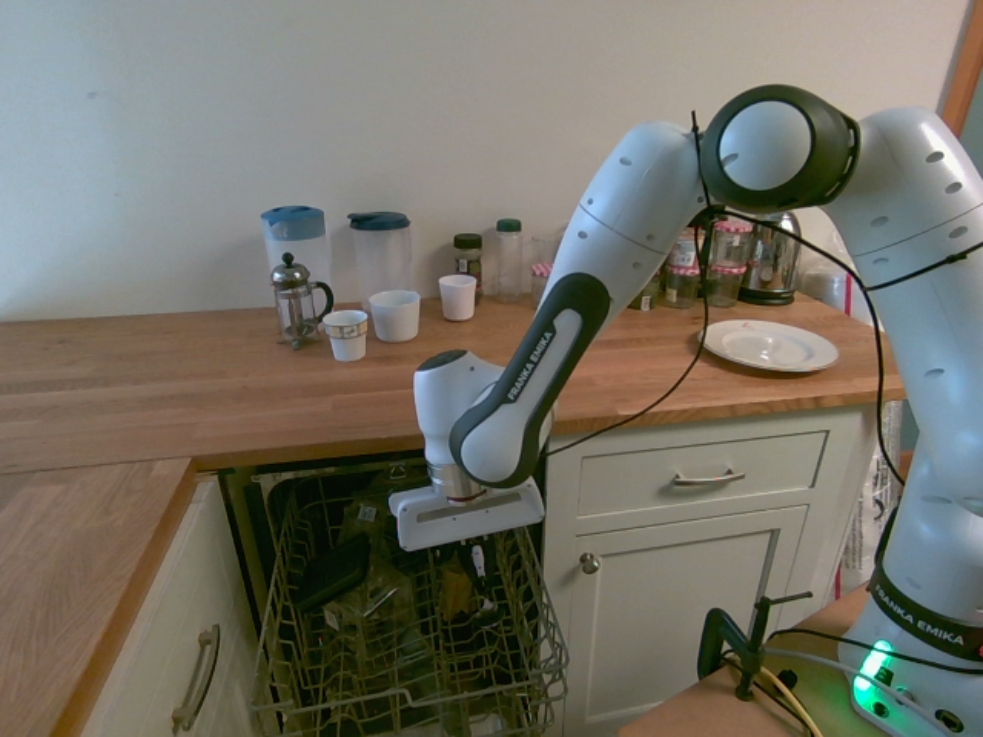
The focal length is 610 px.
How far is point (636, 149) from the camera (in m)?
0.590
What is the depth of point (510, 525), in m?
0.833
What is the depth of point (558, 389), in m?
0.631
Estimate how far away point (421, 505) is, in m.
0.805
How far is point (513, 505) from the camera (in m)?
0.826
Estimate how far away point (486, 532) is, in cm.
83.0
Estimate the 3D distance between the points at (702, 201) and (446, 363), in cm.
33.8
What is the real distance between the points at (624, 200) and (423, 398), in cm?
33.2
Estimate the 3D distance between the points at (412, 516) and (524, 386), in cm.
28.4
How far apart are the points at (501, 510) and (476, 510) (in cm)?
3.3
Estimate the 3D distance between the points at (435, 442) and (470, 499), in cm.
9.3
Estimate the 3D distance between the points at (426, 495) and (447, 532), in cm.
6.0
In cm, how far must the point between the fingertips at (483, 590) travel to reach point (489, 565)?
4.8
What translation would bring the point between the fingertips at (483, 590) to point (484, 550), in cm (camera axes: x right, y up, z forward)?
0.3, 6.6, -3.0
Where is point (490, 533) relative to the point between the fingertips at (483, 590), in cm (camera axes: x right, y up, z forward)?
1.1, 9.0, -3.5
